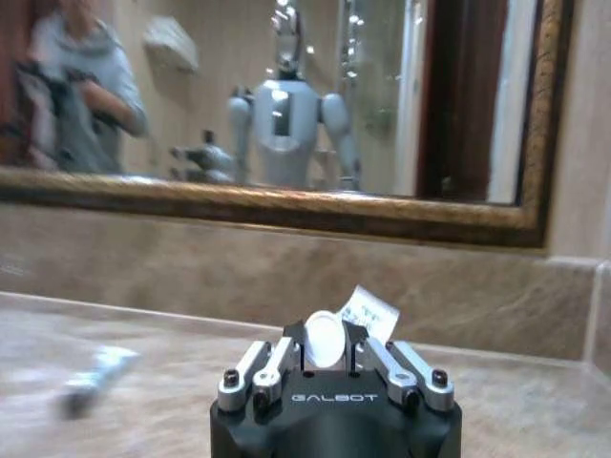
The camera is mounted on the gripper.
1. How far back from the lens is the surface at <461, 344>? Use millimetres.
497 millimetres
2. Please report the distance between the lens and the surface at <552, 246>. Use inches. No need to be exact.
19 inches
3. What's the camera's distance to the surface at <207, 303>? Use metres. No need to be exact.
0.54 metres
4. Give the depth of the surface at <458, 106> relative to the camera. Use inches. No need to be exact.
53 inches
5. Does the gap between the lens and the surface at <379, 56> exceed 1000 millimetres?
yes
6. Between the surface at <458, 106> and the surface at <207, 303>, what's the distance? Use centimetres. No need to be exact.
126 centimetres
